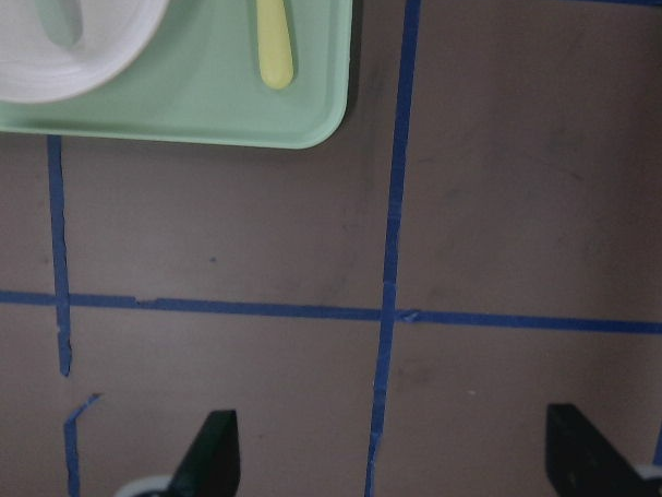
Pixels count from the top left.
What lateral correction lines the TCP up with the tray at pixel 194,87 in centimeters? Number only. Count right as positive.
-12.0
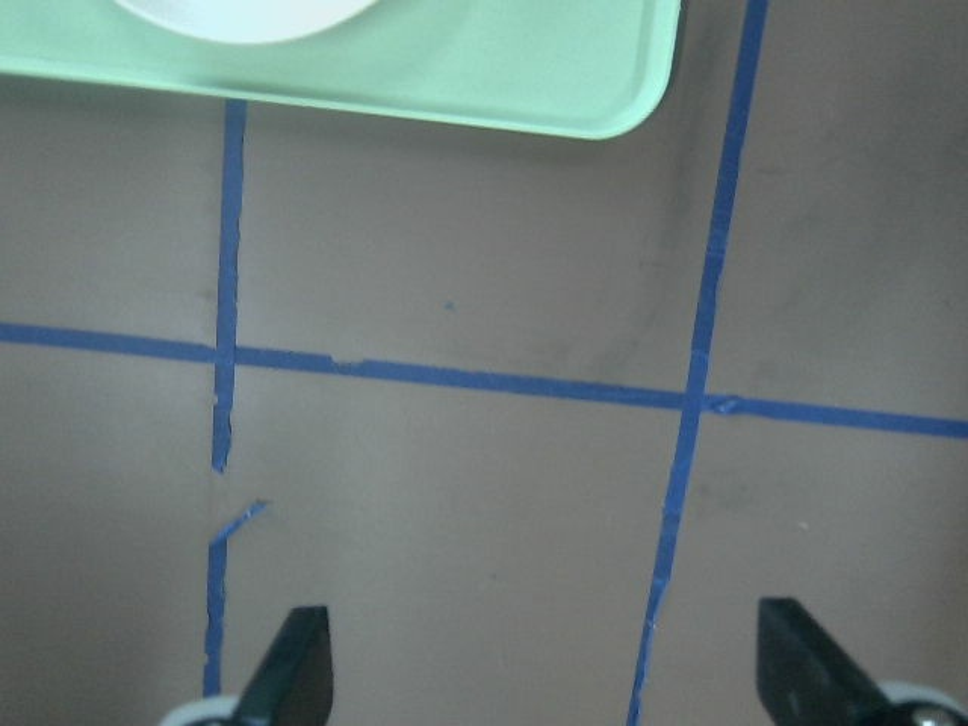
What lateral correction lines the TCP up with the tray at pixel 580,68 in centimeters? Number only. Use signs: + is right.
3.0
